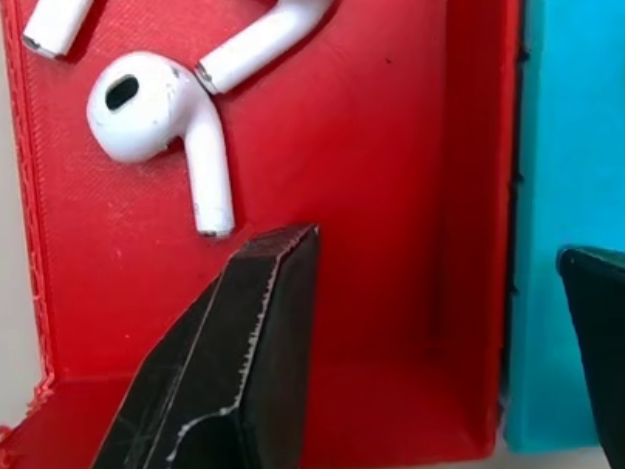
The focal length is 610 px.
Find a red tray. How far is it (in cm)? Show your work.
Position in the image: (372, 135)
Opposite edges: (20, 166), (507, 191)
Span in pixels = √((507 − 20)² + (191 − 166)²) = 488 px
True span ≈ 8.3 cm
Distance = focal length × true span ÷ span in pixels = 610 × 8.3 ÷ 488 = 10.4 cm
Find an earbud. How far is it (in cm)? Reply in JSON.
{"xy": [149, 101], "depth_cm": 9.4}
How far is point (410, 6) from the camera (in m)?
0.112
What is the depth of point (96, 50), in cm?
10.3
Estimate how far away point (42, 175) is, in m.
0.106
